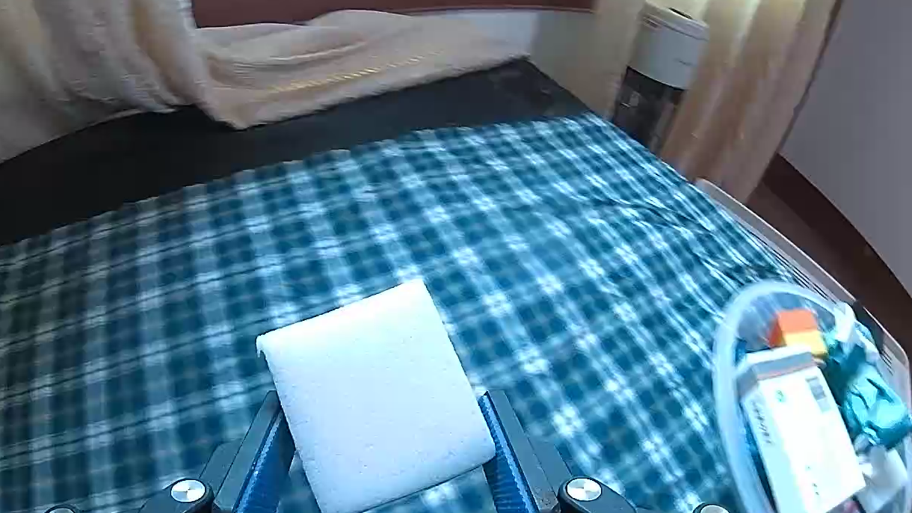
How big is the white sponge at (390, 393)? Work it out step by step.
Actual size: about 4.3 cm
Edges: (292, 431), (461, 366)
Size in pixels = sqrt((461 - 292)^2 + (431 - 366)^2) = 181 px
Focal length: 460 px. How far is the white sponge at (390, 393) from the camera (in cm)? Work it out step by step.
Distance = focal length * actual size / size in pixels = 460 * 4.3 / 181 = 10.9 cm
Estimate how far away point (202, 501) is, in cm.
7.2
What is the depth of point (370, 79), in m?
0.409
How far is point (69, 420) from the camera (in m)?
0.195
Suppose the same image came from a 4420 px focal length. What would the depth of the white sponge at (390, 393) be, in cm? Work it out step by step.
Distance = focal length * actual size / size in pixels = 4420 * 4.3 / 181 = 105.0 cm
